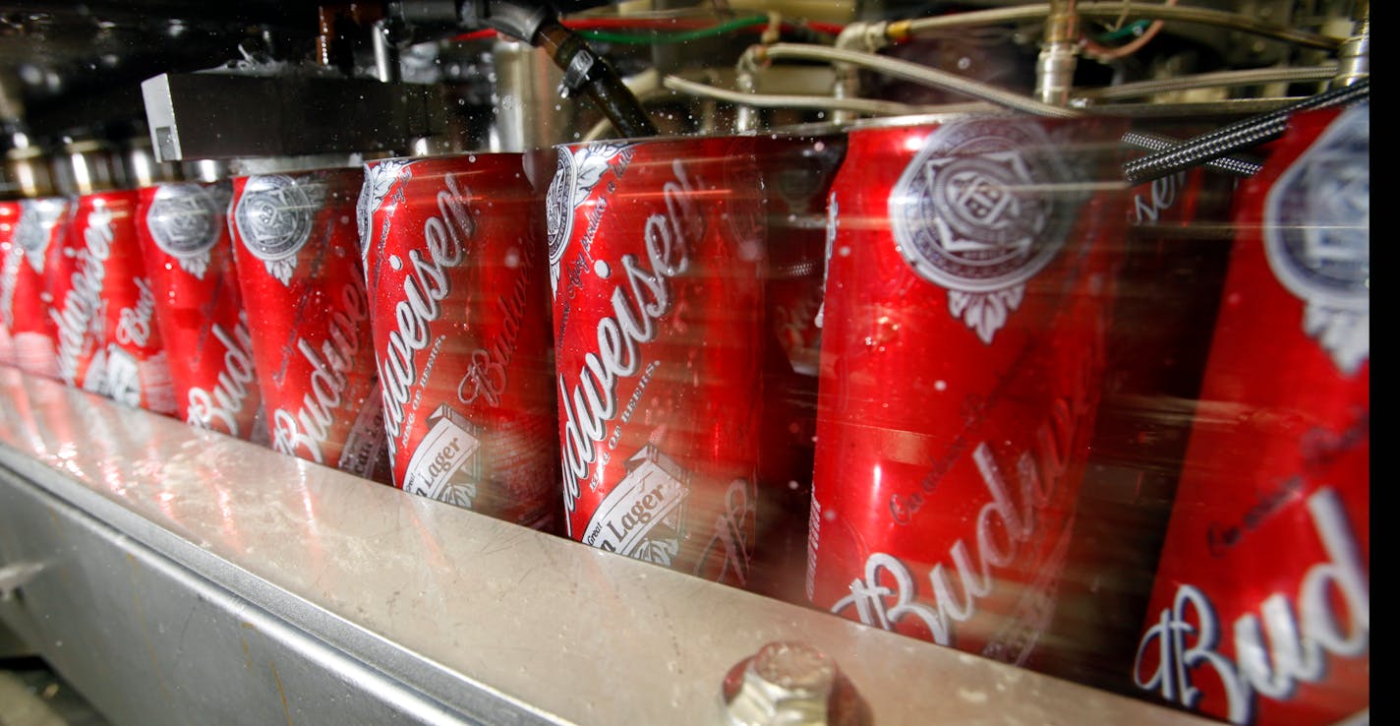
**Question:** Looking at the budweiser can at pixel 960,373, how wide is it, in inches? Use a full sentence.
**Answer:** Width-wise, the budweiser can at pixel 960,373 comes in at 2.4 inches.

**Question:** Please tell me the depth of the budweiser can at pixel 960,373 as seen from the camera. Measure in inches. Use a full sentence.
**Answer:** From the lens, the budweiser can at pixel 960,373 is about 6.8 inches away.

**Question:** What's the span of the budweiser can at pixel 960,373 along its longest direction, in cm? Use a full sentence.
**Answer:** The object referred to as the budweiser can at pixel 960,373 is roughly 11.6 centimetres long.

